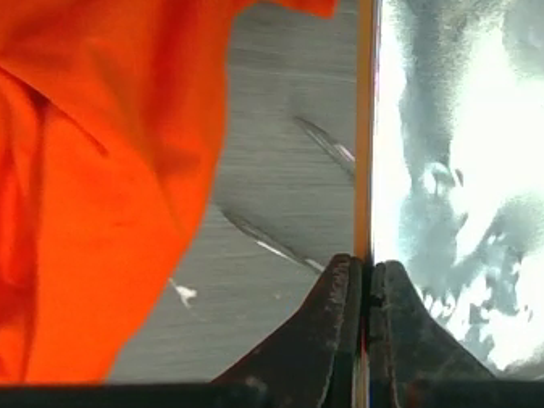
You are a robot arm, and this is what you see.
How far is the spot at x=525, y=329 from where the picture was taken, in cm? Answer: Maybe 17.8 centimetres.
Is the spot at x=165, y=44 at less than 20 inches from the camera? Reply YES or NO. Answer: YES
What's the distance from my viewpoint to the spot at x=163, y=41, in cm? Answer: The depth is 29.6 centimetres.
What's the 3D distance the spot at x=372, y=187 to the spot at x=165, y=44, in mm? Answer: Around 176 millimetres.
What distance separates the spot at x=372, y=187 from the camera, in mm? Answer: About 145 millimetres.
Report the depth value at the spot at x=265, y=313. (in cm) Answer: 41.2 centimetres or so.
